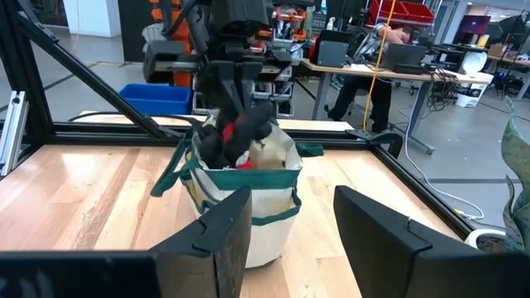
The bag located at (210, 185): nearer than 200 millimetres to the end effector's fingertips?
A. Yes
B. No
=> A
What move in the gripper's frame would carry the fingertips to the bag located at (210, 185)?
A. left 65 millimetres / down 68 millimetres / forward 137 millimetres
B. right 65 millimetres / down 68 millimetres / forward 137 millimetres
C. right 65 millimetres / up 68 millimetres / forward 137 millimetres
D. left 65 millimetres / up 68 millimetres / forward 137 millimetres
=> A
